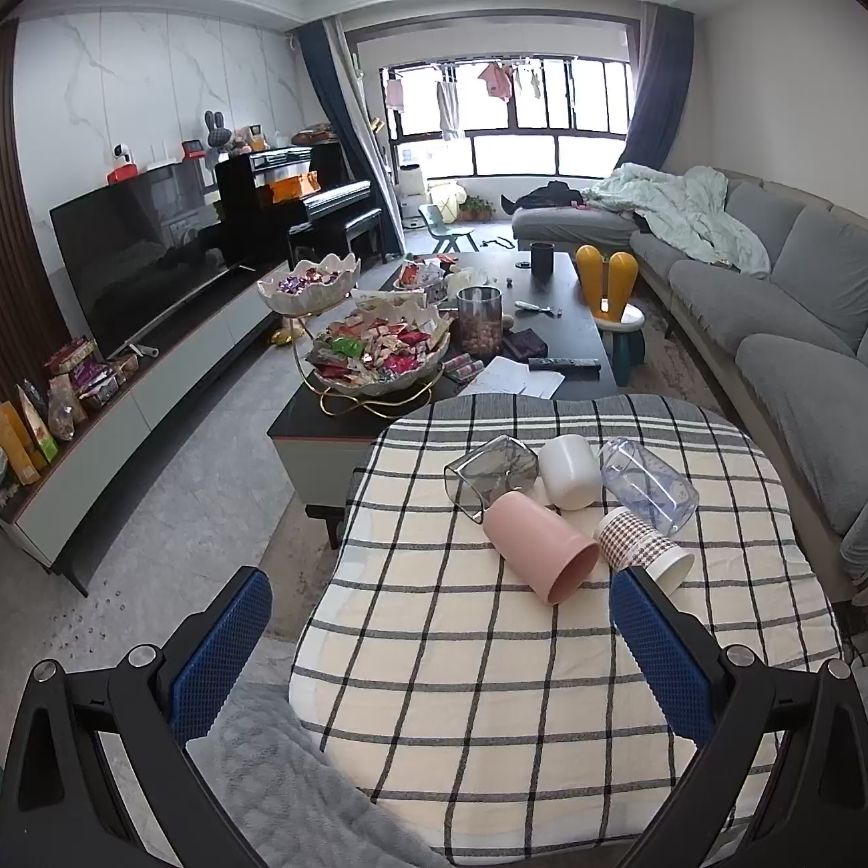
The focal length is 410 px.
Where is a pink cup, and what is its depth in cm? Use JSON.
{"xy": [543, 549], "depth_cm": 35.4}
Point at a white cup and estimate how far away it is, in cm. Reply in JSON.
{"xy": [569, 468], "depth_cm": 43.4}
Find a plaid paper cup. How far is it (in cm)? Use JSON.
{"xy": [625, 537], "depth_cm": 36.3}
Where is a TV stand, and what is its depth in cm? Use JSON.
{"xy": [209, 330], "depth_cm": 155.5}
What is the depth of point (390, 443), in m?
0.579
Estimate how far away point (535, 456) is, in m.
0.461
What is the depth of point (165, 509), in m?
1.232
